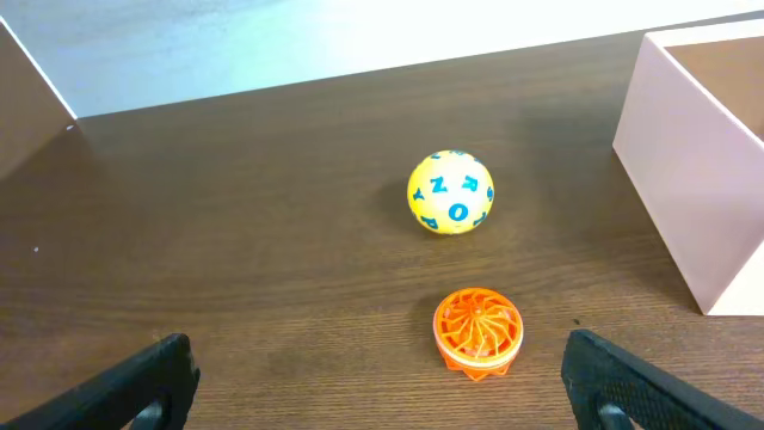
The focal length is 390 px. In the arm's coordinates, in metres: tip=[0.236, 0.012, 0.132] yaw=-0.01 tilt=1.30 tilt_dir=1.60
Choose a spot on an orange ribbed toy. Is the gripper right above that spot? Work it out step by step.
Orange ribbed toy: at (475, 321)
Spot straight below the gripper: below the picture
Error right in the picture ≈ 0.037 m
Error up in the picture ≈ 0.078 m
Picture right, in the arm's axes = (cos(yaw), sin(yaw)) = (cos(-0.01), sin(-0.01)) = (1.000, -0.010)
Picture up, in the arm's axes = (-sin(yaw), cos(yaw)) = (0.010, 1.000)
Move = error right × picture right + error up × picture up = 0.037 × (1.000, -0.010) + 0.078 × (0.010, 1.000) = (0.038, 0.078) m
New position = tip + move = (0.236, 0.012) + (0.038, 0.078) = (0.274, 0.090) m
Distance to move = √(0.038² + 0.078²) = 0.087 m
Lined up (within 0.02 m)? 0.087 ≥ 0.02, so no
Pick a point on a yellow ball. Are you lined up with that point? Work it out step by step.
Yellow ball: at (449, 180)
Spot straight below the gripper: below the picture
Error right in the picture ≈ 0.034 m
Error up in the picture ≈ 0.172 m
Picture right, in the arm's axes = (cos(yaw), sin(yaw)) = (cos(-0.01), sin(-0.01)) = (1.000, -0.010)
Picture up, in the arm's axes = (-sin(yaw), cos(yaw)) = (0.010, 1.000)
Move = error right × picture right + error up × picture up = 0.034 × (1.000, -0.010) + 0.172 × (0.010, 1.000) = (0.036, 0.172) m
New position = tip + move = (0.236, 0.012) + (0.036, 0.172) = (0.272, 0.184) m
Distance to move = √(0.036² + 0.172²) = 0.176 m
Lined up (within 0.02 m)? 0.176 ≥ 0.02, so no
